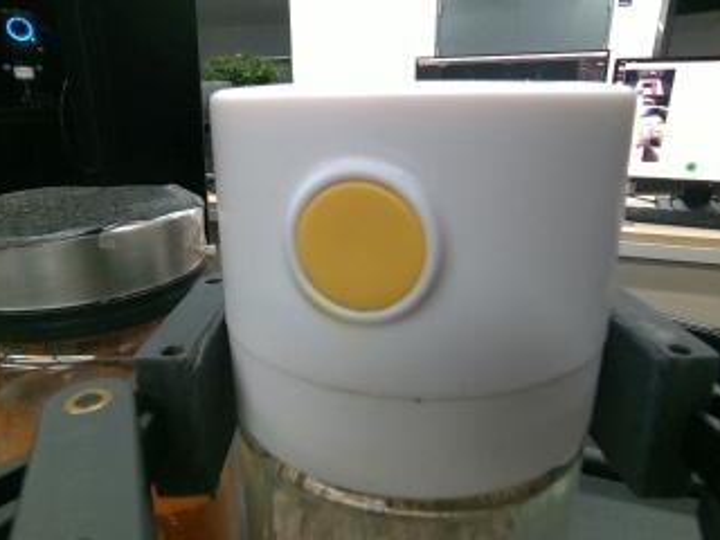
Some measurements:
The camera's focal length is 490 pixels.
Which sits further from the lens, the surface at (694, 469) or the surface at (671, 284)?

the surface at (671, 284)

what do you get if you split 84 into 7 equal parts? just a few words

12 in each part

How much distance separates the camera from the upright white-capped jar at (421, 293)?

5.8cm

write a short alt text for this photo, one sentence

a robot gripper's dark jaws on either side of a white-topped jar, with computer monitors in the background.

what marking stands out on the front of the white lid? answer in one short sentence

there's a round yellow button-like circle with a raised white rim around it.

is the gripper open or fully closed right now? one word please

open

